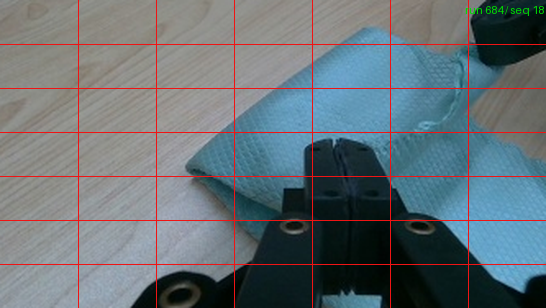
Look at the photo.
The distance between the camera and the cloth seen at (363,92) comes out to 14.6 cm.
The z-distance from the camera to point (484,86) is 13.6 cm.
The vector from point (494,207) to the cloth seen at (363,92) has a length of 8.3 cm.
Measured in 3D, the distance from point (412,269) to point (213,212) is 10.8 cm.
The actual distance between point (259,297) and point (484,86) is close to 12.9 cm.
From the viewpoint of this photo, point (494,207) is 15.8 cm away.
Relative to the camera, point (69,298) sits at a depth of 13.6 cm.
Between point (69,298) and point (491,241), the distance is 17.2 cm.
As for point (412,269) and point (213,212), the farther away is point (213,212).
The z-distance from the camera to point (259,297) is 5.4 cm.
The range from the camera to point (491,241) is 14.9 cm.
